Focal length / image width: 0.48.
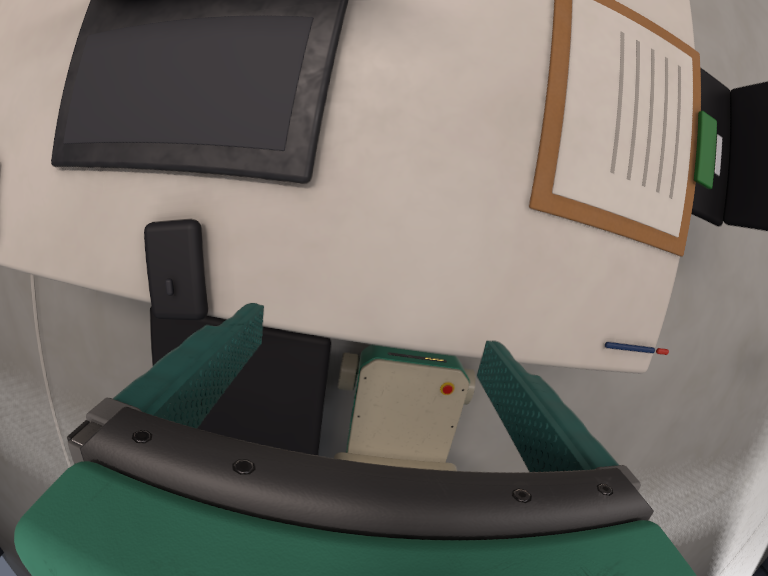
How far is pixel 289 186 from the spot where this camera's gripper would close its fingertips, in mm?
342

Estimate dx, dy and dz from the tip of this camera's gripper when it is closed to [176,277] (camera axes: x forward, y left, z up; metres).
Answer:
(0.263, 0.293, 0.046)

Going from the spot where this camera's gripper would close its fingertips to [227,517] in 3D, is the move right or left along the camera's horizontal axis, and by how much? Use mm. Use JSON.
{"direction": "left", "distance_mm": 20}

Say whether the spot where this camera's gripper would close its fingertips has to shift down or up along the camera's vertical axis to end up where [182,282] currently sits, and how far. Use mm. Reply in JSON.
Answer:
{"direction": "up", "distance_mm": 39}

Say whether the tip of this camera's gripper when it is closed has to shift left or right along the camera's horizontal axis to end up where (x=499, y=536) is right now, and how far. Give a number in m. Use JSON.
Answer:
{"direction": "right", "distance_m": 0.028}

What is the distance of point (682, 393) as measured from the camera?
1438mm

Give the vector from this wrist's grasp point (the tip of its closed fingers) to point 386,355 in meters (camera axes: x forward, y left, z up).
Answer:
(0.926, -0.014, -0.180)

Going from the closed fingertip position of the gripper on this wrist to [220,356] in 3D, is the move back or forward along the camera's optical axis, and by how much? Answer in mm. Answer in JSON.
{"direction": "back", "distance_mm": 70}

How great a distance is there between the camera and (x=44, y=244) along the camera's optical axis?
47.6 centimetres

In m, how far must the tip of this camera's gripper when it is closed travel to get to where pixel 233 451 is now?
0.14

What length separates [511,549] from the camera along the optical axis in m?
0.05

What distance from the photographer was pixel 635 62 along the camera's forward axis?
1.393ft

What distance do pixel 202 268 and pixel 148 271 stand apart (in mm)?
91

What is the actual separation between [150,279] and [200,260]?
0.299ft

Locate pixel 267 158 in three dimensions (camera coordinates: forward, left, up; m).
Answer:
(0.445, 0.153, 0.171)

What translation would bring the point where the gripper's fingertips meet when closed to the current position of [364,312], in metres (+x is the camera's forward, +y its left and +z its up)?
(0.312, 0.022, -0.003)

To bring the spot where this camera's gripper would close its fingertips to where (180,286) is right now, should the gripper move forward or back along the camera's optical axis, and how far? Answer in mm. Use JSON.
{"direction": "forward", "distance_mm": 266}

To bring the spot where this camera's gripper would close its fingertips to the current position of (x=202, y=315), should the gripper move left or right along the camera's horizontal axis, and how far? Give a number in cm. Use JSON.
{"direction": "left", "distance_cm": 25.9}

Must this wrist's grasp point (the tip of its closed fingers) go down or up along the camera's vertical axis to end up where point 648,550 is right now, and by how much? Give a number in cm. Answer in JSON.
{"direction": "down", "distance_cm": 2.1}

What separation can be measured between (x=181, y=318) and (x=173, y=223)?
0.14m
